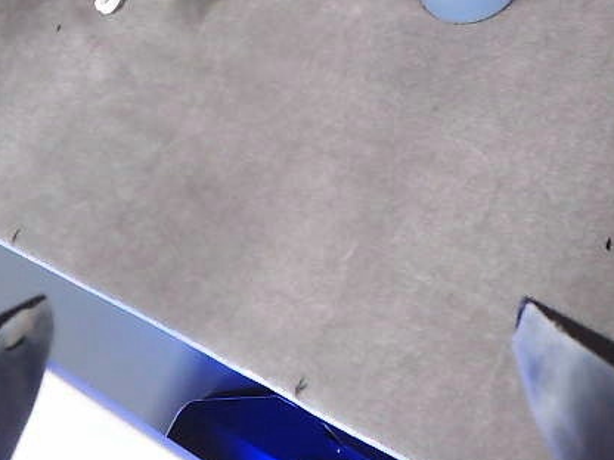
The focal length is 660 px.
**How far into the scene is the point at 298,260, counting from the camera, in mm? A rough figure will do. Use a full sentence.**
The point at 298,260 is at a depth of 363 millimeters.

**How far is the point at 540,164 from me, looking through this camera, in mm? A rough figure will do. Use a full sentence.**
The point at 540,164 is at a depth of 335 millimeters.

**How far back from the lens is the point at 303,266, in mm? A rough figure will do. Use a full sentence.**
The camera depth at the point at 303,266 is 361 millimeters.

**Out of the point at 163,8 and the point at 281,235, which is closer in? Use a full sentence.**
Checking the point at 163,8 against the point at 281,235, the one with less depth is the point at 281,235.

